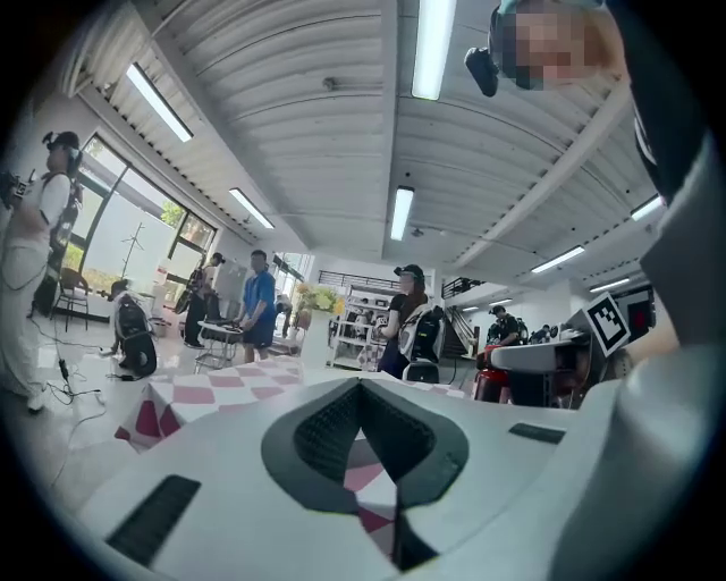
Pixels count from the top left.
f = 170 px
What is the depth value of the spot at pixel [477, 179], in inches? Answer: about 69.4 in
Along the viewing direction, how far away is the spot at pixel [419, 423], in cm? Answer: about 6.1 cm
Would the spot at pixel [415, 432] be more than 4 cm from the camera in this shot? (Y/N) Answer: Y
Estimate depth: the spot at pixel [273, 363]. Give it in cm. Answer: about 58.6 cm
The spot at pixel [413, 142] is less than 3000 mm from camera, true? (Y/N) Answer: Y
